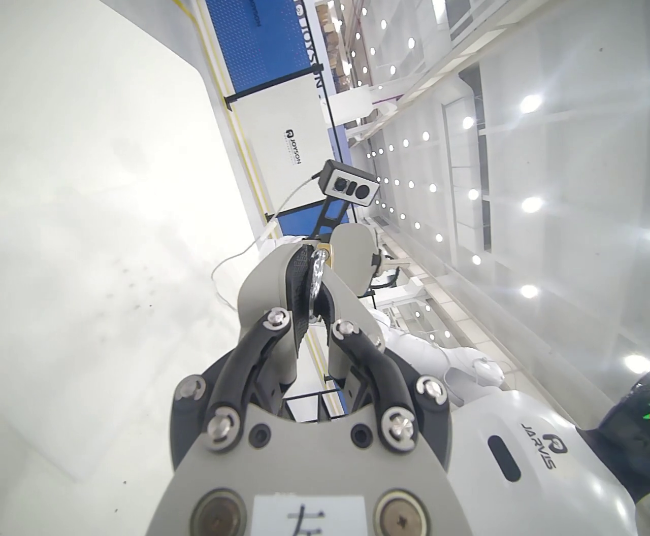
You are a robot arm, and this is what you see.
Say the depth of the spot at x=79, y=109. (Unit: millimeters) 234 millimeters.
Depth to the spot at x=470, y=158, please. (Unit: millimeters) Roughly 4471 millimeters from the viewpoint.
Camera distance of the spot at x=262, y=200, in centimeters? That's 306.7 centimeters.
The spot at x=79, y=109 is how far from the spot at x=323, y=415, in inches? About 92.9 inches, straight-line.
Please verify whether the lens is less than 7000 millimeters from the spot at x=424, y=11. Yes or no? Yes
